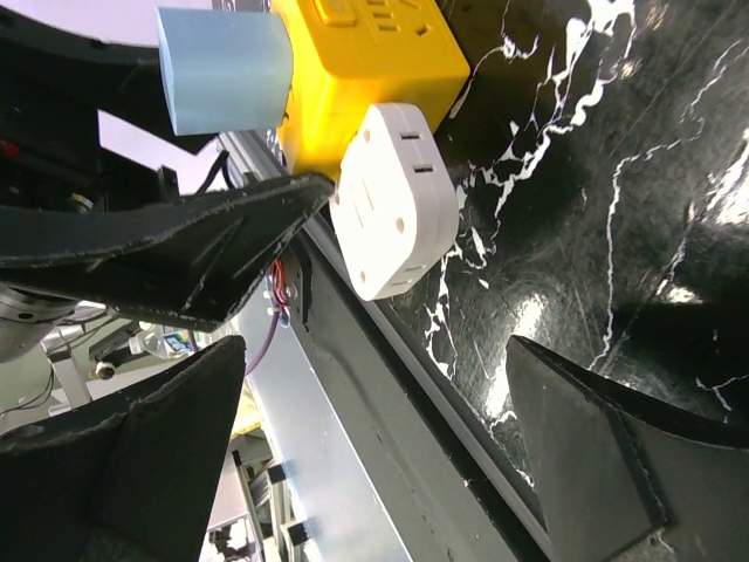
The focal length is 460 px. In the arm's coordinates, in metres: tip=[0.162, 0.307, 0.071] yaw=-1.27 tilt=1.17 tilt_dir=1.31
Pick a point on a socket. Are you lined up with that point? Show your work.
Socket: at (375, 64)
Spot straight below the gripper: (516, 311)
Offset right in the image ≈ -0.031 m
Offset up in the image ≈ 0.086 m
Image right, in the arm's axes = (cos(yaw), sin(yaw)) = (cos(-1.27), sin(-1.27)) = (0.296, -0.955)
Image up, in the arm's axes = (-sin(yaw), cos(yaw)) = (0.955, 0.296)
Move = offset right × image right + offset up × image up = -0.031 × (0.296, -0.955) + 0.086 × (0.955, 0.296) = (0.073, 0.055) m
Target = tip + move = (0.162, 0.307) + (0.073, 0.055) = (0.235, 0.362) m
Length of the move = √(0.073² + 0.055²) = 0.091 m
Lined up (within 0.02 m)? 0.091 ≥ 0.02, so no
